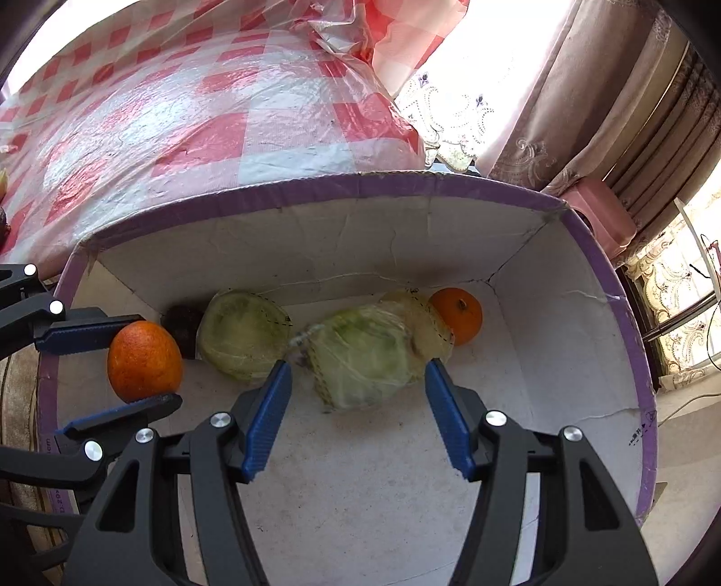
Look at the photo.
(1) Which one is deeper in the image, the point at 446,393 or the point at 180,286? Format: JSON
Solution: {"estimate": "point at 180,286"}
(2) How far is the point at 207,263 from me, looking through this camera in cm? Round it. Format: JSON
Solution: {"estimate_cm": 14}
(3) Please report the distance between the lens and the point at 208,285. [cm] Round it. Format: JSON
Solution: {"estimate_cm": 16}
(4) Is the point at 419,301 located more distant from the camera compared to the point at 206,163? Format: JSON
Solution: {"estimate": true}
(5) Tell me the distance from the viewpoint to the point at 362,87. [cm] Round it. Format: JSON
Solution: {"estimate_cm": 16}
